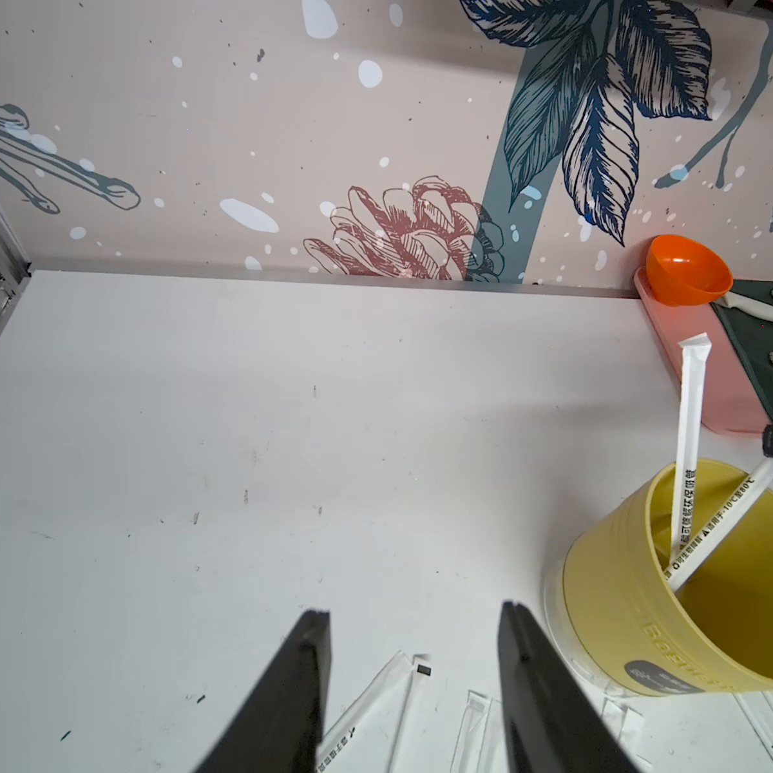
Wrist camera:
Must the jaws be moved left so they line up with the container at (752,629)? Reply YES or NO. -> NO
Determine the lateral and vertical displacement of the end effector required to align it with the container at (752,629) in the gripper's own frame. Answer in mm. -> 216 to the right, 173 down
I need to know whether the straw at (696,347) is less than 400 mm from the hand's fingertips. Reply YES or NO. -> YES
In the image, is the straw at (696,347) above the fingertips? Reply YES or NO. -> YES
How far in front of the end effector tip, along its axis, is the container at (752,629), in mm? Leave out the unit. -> 117
